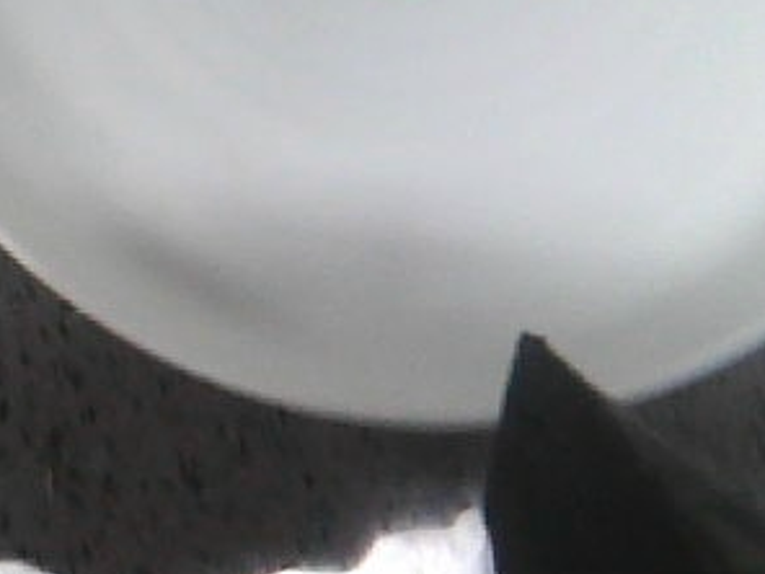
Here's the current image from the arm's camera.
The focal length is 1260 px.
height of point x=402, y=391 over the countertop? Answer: It's 0.018 meters up.
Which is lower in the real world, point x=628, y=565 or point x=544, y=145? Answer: Point x=544, y=145 is lower.
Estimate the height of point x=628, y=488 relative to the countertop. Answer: Its height is 0.108 meters.
